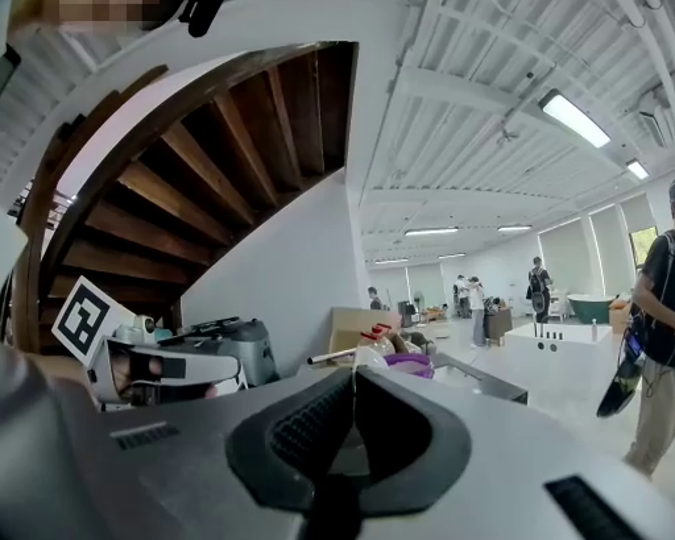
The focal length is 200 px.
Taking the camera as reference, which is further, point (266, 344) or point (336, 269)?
point (336, 269)

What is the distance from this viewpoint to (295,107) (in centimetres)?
106.4

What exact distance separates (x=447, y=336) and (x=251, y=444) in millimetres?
5612

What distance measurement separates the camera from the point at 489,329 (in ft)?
11.18

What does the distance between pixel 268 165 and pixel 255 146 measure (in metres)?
0.22

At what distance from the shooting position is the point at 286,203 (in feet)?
5.95

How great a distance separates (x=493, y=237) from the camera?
398.1 centimetres

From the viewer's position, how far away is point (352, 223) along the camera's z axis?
1.99 metres

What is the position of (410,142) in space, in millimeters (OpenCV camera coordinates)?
(710, -1278, 1718)

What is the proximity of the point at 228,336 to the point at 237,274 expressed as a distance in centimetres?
74.7

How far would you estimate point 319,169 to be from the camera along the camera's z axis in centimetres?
175.9

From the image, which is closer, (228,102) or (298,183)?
(228,102)

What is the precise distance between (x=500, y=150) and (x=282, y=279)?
2790 mm

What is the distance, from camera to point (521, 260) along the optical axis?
366.2 cm

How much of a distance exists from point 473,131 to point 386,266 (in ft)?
12.93

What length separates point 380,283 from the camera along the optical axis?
17.000 ft

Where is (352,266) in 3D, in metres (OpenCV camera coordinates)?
(0.142, -0.031, 1.872)

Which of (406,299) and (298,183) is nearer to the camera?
(298,183)

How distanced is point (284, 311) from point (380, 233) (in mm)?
3203

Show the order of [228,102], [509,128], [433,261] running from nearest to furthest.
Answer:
1. [228,102]
2. [509,128]
3. [433,261]

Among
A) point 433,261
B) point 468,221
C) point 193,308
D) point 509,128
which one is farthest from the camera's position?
point 433,261

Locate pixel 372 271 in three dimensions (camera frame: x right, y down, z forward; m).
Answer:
(0.924, 0.052, 5.225)

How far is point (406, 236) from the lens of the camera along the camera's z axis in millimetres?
3978
